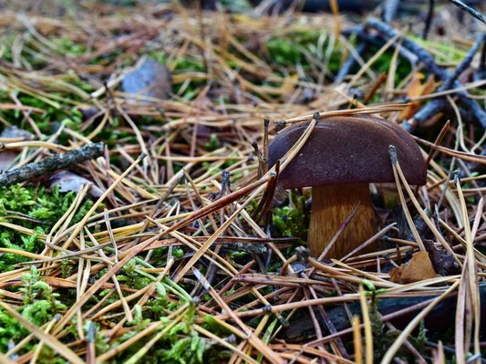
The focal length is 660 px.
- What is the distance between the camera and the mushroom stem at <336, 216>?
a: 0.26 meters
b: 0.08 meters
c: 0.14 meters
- a
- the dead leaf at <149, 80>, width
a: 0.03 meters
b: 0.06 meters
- a
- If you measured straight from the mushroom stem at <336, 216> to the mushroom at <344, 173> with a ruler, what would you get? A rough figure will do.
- 0.04 meters
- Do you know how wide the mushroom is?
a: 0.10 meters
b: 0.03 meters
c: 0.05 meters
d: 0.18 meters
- c
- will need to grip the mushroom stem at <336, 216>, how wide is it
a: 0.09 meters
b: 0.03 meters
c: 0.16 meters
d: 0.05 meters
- b
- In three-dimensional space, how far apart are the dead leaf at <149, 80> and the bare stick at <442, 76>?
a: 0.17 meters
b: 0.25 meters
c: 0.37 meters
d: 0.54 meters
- a
